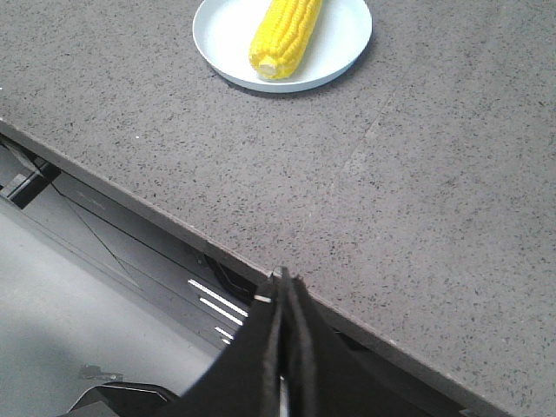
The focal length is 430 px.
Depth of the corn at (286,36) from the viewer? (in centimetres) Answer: The distance between the camera and the corn at (286,36) comes out to 38.9 cm.
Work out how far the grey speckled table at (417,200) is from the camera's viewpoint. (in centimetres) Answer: Measured from the camera, the grey speckled table at (417,200) is 34.9 cm away.
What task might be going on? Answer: Possibly picking up or placing corn
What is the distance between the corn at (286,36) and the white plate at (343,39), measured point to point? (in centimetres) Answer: Between the corn at (286,36) and the white plate at (343,39), the distance is 8.7 cm.
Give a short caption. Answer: Toy-like corn on a plate on a speckled table
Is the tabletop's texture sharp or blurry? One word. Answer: Sharp
